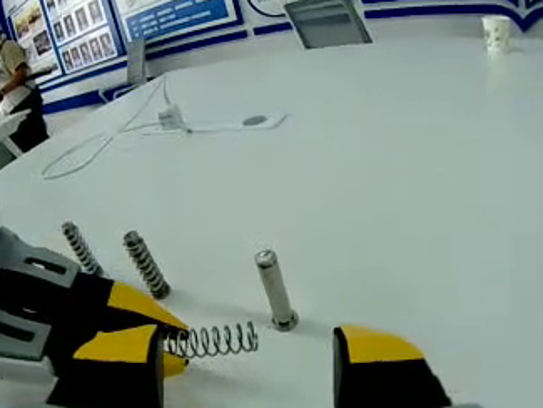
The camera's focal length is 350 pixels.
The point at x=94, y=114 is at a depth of 37.6 inches.
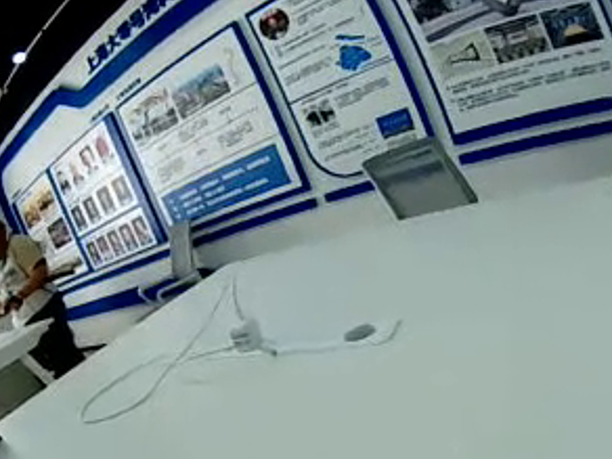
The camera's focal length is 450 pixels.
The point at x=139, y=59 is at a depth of 106.2 inches.
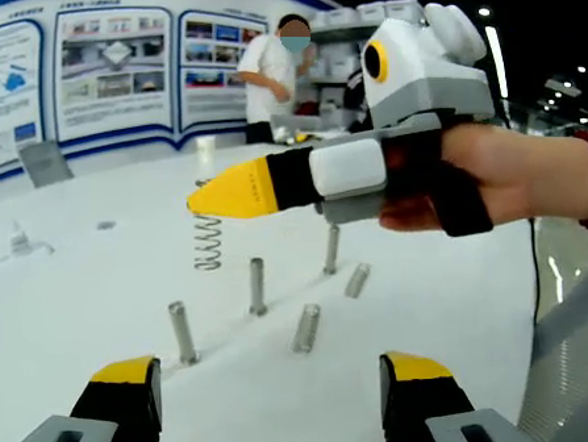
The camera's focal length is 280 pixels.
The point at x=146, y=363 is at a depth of 3.5 inches.
